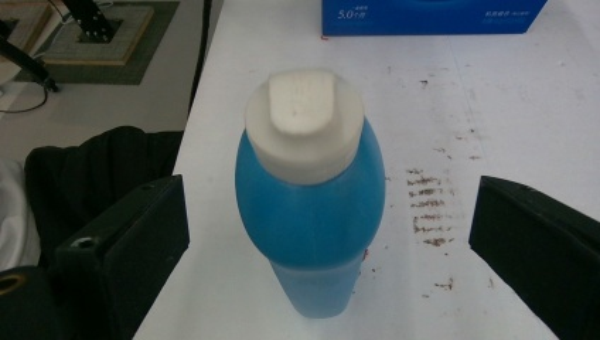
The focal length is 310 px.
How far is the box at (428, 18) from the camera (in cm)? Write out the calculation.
Physical size ≈ 24.4 cm
Edges: (321, 18), (535, 18)
Size in the image = 535 - 321 = 214 px
Depth = focal length * physical size / size in the image = 310 * 24.4 / 214 = 35.3 cm
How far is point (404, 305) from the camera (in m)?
0.227
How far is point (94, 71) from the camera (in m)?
1.387
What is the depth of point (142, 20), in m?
1.511
